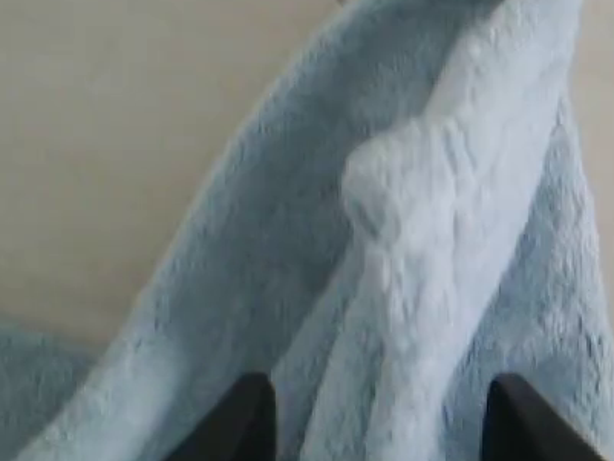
- In image terms, is the towel at (336, 239) left of the end effector? (Y/N)
- Y.
- How far ahead of the fingertips, in the direction they point, is the towel at (336, 239)? Use a full sentence.
- The approach-axis offset between the TCP and the towel at (336, 239) is 0.099 meters.
